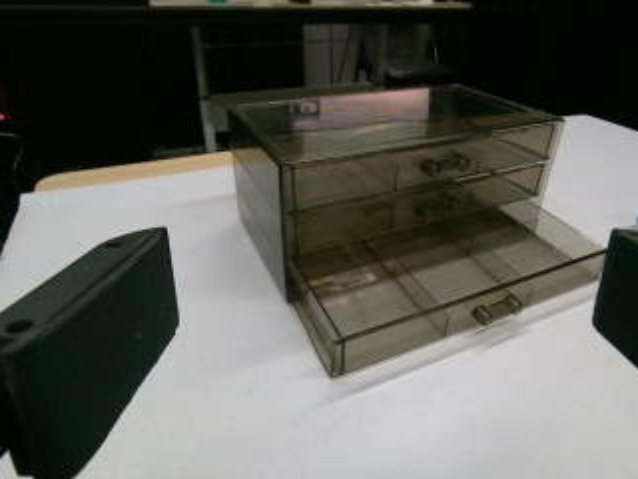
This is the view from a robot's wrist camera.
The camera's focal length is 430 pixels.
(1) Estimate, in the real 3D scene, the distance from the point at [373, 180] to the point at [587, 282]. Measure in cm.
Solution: 18.7 centimeters
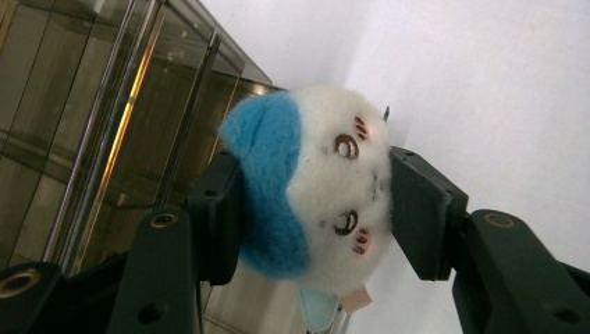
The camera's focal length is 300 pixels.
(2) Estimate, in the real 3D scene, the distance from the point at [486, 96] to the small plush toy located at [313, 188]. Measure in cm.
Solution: 14.3 centimeters
